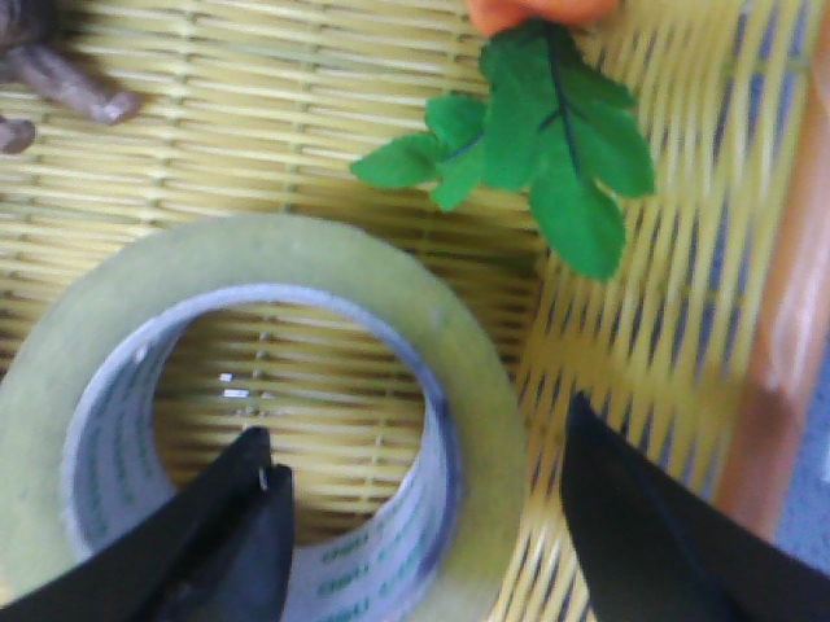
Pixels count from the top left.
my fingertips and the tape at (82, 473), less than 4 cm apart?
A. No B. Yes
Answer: A
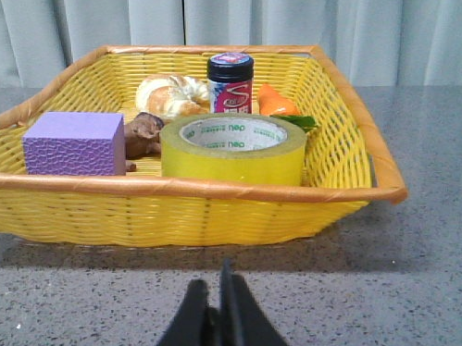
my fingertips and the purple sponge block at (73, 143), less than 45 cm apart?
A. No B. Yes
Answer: B
